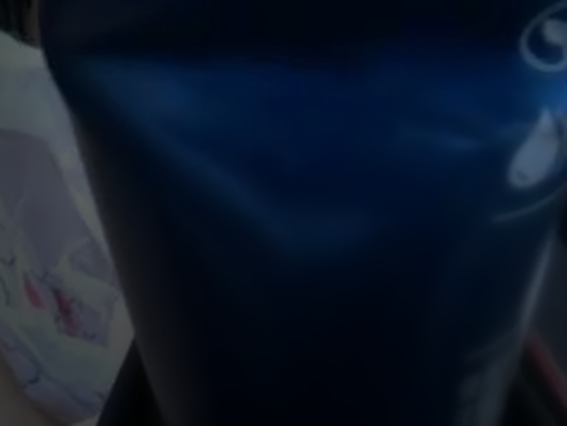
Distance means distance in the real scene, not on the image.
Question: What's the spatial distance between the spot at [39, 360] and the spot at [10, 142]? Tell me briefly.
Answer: Approximately 25.9 centimetres.

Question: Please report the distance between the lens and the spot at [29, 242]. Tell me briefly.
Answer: Close to 56.5 centimetres.

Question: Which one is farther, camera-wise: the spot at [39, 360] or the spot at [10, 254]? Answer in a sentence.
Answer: It's the spot at [10, 254].

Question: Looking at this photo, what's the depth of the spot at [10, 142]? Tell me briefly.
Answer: Depth: 62.5 centimetres.

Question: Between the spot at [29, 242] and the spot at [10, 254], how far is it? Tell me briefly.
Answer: About 6.4 centimetres apart.

